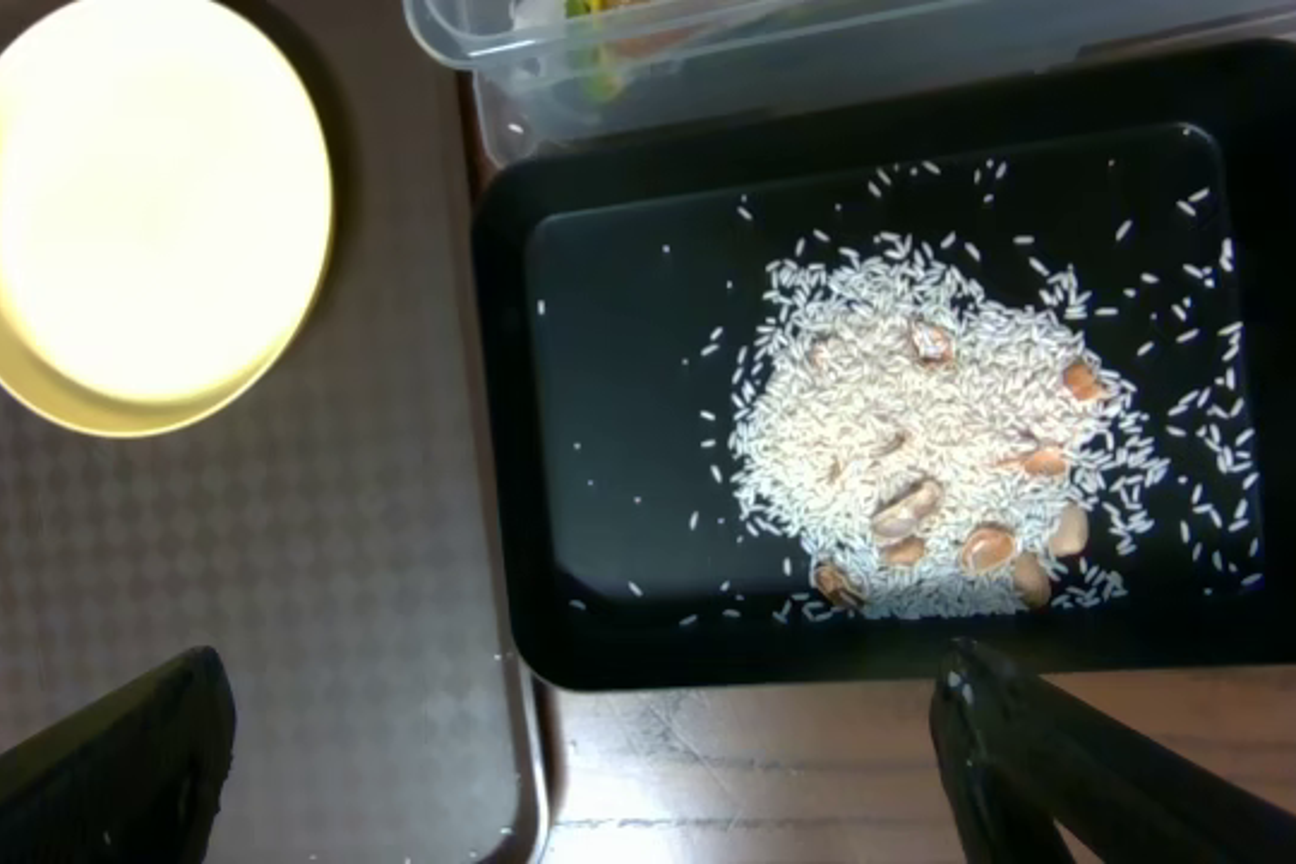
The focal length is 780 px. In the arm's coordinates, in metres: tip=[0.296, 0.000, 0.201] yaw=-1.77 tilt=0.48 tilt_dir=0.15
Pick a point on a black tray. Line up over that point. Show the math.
Black tray: at (598, 231)
Spot straight below the gripper: (665, 533)
Offset right in the picture ≈ -0.026 m
Offset up in the picture ≈ 0.116 m
Picture right, in the arm's axes = (cos(yaw), sin(yaw)) = (cos(-1.77), sin(-1.77)) = (-0.198, -0.980)
Picture up, in the arm's axes = (-sin(yaw), cos(yaw)) = (0.980, -0.198)
Move = offset right · picture right + offset up · picture up = -0.026 · (-0.198, -0.980) + 0.116 · (0.980, -0.198) = (0.119, 0.003) m
Goal = tip + move = (0.296, 0.000) + (0.119, 0.003) = (0.415, 0.003) m
Distance to move = √(0.119² + 0.003²) = 0.119 m
Lined up before moving (within 0.02 m)? 0.119 ≥ 0.02, so no
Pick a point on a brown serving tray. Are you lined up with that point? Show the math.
Brown serving tray: at (272, 536)
Spot straight below the gripper: (665, 533)
Offset right in the picture ≈ -0.166 m
Offset up in the picture ≈ -0.006 m
Picture right, in the arm's axes = (cos(yaw), sin(yaw)) = (cos(-1.77), sin(-1.77)) = (-0.198, -0.980)
Picture up, in the arm's axes = (-sin(yaw), cos(yaw)) = (0.980, -0.198)
Move = offset right · picture right + offset up · picture up = -0.166 · (-0.198, -0.980) + (-0.006) · (0.980, -0.198) = (0.027, 0.164) m
Goal = tip + move = (0.296, 0.000) + (0.027, 0.164) = (0.323, 0.164) m
Distance to move = √(0.027² + 0.164²) = 0.166 m
Lined up (within 0.02 m)? 0.166 ≥ 0.02, so no
